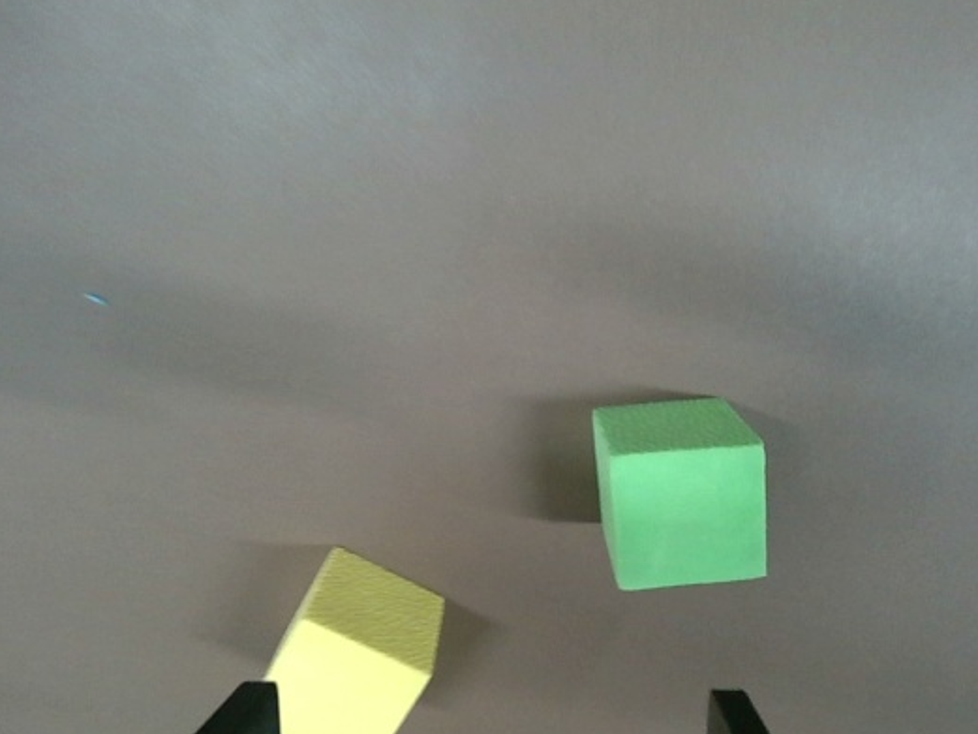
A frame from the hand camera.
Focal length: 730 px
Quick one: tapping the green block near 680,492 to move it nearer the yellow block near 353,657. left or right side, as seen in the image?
right
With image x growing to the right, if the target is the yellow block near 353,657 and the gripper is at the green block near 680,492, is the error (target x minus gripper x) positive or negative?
negative
